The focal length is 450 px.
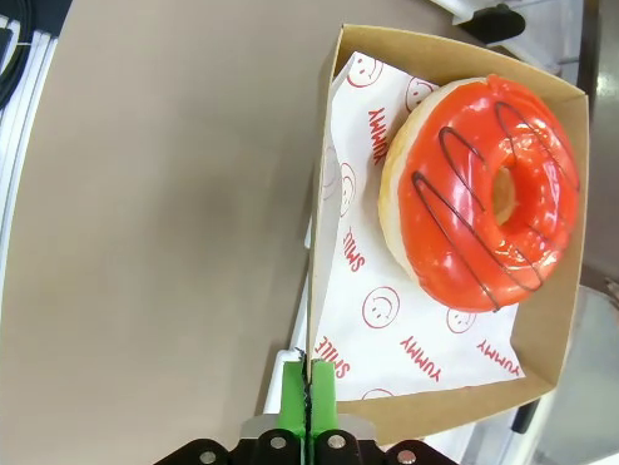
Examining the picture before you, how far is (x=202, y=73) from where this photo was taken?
1.206 feet

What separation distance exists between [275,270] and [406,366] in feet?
0.814

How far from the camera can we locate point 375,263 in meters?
0.173

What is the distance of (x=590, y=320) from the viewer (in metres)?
2.295

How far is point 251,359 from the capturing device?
42.5cm

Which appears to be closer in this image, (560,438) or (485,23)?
(485,23)

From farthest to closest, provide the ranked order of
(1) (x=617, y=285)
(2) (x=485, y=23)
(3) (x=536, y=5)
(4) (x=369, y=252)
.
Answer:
1. (3) (x=536, y=5)
2. (2) (x=485, y=23)
3. (1) (x=617, y=285)
4. (4) (x=369, y=252)

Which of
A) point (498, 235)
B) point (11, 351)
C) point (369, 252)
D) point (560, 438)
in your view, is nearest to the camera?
point (498, 235)

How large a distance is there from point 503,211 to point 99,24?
1.109ft

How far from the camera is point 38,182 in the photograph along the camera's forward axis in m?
0.322

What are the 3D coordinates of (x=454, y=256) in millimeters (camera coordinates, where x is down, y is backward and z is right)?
(8, -147, 49)

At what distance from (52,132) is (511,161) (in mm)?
332

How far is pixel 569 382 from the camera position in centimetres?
231.2

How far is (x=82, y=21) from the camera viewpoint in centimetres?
31.6

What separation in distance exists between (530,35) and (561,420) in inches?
105.27

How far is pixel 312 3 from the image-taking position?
1.308ft

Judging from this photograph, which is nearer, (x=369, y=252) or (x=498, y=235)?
(x=498, y=235)

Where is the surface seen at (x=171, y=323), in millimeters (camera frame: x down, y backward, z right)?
(81, -387, -124)

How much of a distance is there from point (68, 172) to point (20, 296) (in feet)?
0.370

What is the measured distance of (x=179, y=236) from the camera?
38.0 centimetres

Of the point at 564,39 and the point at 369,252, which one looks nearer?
the point at 369,252

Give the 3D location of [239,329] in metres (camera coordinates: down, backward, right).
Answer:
(0.090, -0.416, -0.065)

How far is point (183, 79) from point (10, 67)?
0.226 meters
